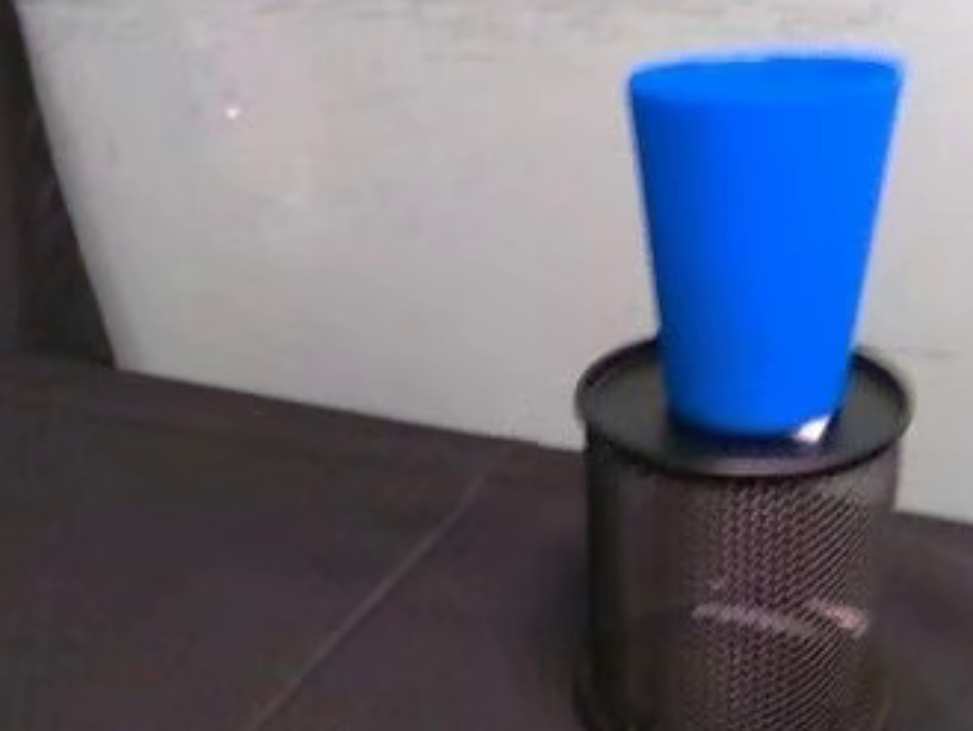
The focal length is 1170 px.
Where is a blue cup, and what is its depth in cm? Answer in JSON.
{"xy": [758, 143], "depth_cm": 24.6}
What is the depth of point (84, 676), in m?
0.365
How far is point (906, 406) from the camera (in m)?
0.285
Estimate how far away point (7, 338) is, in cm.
93.3
